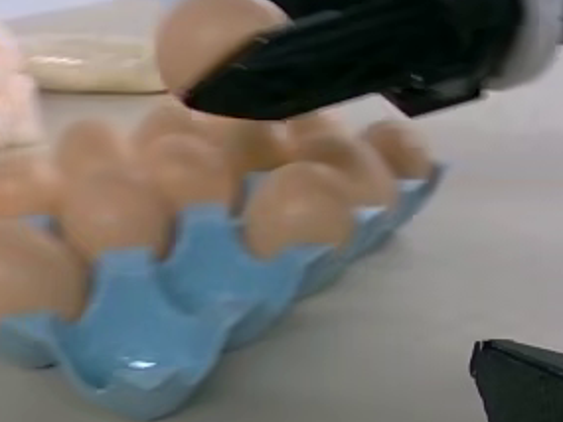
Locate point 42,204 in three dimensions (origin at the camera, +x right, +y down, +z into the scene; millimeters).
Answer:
(-88, -3, 281)

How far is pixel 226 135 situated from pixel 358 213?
76 mm

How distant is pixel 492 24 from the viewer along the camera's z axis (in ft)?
0.836

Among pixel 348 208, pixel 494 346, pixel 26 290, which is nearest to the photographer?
pixel 494 346

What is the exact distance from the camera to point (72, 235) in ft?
0.865

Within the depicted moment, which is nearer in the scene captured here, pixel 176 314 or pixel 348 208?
pixel 176 314

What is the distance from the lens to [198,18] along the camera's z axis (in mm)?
255

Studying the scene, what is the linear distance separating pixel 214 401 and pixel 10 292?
7.2 centimetres

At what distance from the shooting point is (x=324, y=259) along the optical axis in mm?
274

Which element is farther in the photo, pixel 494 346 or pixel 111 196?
pixel 111 196

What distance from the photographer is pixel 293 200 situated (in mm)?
282

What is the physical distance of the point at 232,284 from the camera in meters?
0.269

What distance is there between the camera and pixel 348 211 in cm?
28.8

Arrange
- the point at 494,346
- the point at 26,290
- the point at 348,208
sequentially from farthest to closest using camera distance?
the point at 348,208 > the point at 26,290 > the point at 494,346

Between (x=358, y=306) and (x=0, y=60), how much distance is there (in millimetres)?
290

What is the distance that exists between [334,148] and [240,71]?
0.305 ft

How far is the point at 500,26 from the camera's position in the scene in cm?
25.6

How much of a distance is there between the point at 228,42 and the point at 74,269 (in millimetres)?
85

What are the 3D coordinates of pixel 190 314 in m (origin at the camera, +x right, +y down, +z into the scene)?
(-0.030, 0.034, 0.251)

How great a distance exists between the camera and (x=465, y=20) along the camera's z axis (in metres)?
0.251

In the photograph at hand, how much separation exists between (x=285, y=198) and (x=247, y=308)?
64mm

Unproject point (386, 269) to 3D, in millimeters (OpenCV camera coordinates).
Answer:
(43, 25, 337)

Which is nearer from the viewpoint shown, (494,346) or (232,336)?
(494,346)
